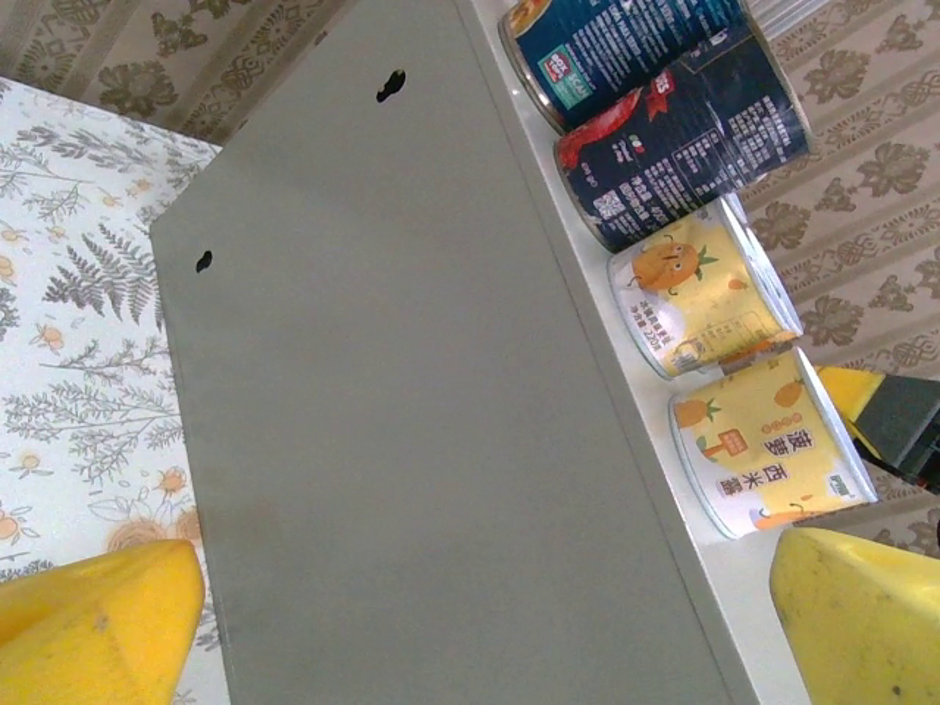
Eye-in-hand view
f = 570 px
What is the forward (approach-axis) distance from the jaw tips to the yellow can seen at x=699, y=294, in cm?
18.1
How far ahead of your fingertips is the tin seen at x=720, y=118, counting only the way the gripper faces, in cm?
21.1
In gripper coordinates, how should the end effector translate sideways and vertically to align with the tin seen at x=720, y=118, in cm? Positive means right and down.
(10.9, -5.5)
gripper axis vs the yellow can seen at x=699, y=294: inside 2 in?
No.
